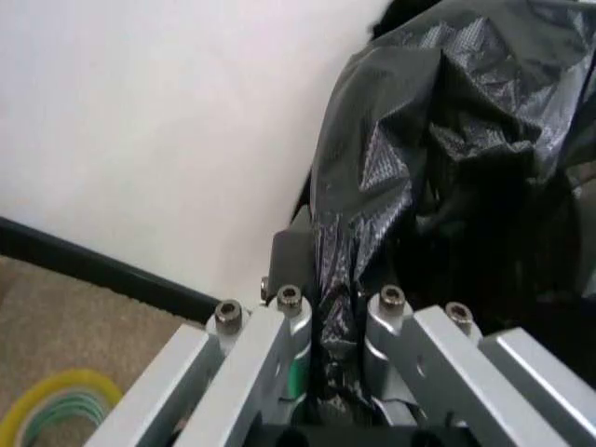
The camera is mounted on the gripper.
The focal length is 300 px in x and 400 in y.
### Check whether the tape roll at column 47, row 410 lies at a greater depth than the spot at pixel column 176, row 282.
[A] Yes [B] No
B

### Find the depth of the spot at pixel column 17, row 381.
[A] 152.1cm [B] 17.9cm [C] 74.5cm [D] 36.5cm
D

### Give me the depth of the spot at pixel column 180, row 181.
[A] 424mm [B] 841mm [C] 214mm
A

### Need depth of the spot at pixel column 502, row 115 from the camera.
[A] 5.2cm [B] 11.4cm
B

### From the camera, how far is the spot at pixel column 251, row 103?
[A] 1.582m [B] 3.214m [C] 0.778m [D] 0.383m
D

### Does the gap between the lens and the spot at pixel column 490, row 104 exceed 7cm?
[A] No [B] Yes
B

